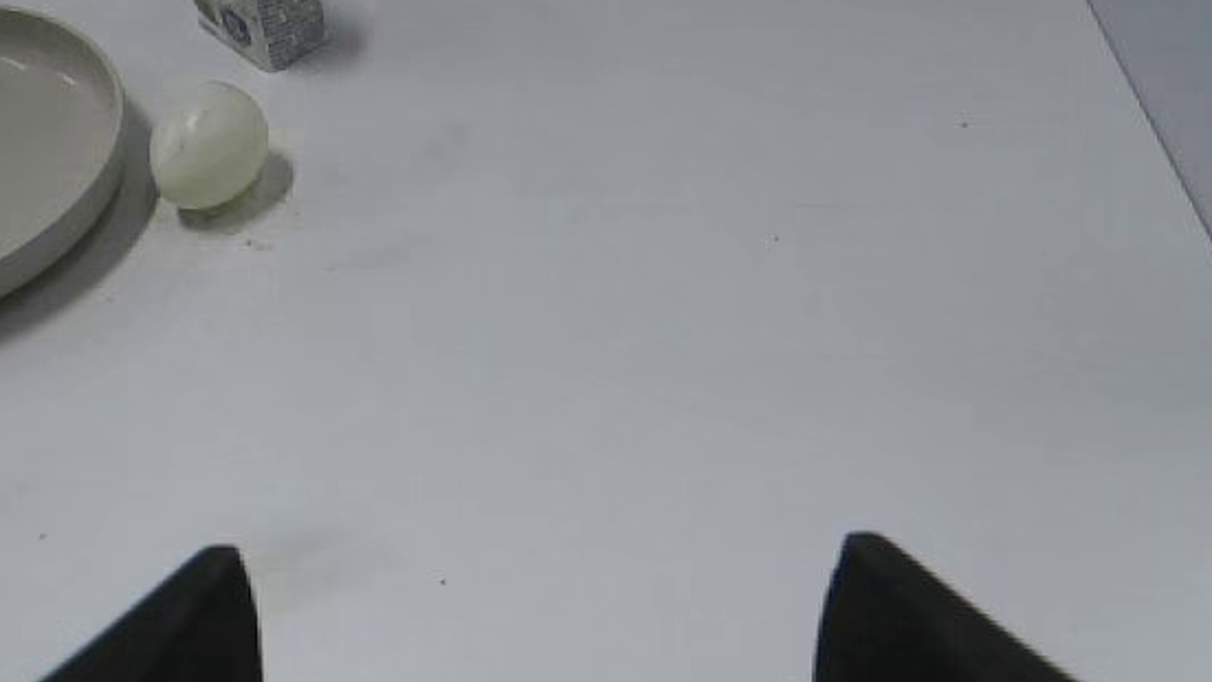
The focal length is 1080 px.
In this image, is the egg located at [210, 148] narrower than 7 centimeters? yes
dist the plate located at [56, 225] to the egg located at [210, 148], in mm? 69 millimeters
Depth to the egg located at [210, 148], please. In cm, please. 45 centimeters
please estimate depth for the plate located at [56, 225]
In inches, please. 17 inches
